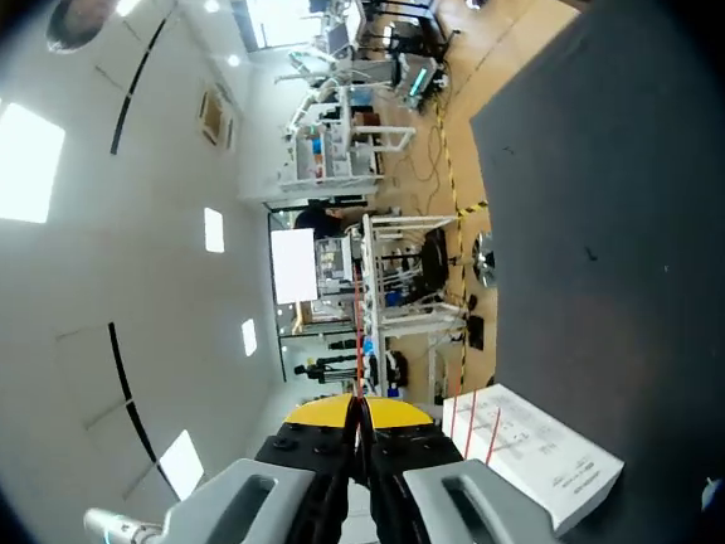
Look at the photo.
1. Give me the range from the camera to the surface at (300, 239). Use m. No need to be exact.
2.15 meters.
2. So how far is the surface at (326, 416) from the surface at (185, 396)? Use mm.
3061 millimeters.
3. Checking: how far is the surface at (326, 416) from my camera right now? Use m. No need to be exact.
0.08 meters.
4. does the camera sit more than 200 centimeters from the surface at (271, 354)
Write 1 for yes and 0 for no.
1
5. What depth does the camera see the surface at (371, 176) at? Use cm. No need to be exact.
424 centimeters.
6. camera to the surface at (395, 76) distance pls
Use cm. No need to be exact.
187 centimeters.
